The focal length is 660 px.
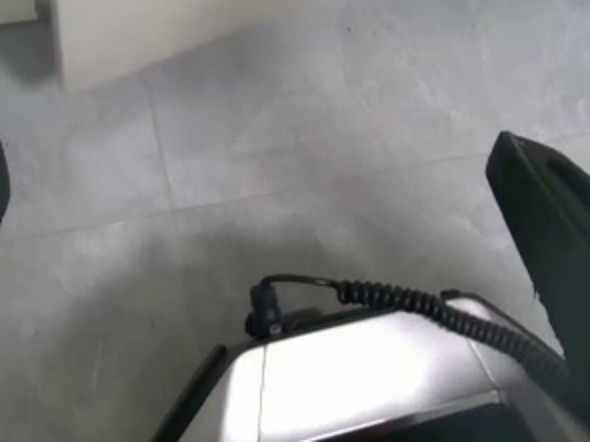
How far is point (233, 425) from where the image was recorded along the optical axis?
0.55m

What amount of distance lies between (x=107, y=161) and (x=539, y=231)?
2.355 feet

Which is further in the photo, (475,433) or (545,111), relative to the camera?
(545,111)

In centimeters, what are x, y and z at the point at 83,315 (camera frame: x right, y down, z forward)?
(-25.0, 11.1, 74.2)

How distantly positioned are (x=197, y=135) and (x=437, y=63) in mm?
366

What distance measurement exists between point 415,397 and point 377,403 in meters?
0.04

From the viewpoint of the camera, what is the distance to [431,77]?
0.94 metres

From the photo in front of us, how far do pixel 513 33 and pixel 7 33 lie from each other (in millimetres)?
717

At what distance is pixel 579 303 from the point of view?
10.8 centimetres

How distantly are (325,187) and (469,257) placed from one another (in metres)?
0.22

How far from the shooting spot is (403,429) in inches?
23.45

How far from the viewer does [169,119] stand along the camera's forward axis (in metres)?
0.81

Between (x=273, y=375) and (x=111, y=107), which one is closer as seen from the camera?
(x=273, y=375)

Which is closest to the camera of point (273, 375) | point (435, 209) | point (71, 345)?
point (273, 375)

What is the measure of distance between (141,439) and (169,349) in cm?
10.7

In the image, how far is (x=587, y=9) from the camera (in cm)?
104.5

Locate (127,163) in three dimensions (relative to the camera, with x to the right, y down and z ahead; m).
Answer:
(-0.210, -0.072, 0.785)

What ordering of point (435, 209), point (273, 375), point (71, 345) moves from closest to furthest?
point (273, 375), point (71, 345), point (435, 209)

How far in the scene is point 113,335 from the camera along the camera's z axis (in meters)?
0.75

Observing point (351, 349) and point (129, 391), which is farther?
point (129, 391)

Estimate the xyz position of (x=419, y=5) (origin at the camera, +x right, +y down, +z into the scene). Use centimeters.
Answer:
(17.5, -31.2, 95.2)

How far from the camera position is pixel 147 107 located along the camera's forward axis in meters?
0.81

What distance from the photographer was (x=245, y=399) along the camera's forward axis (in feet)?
1.81
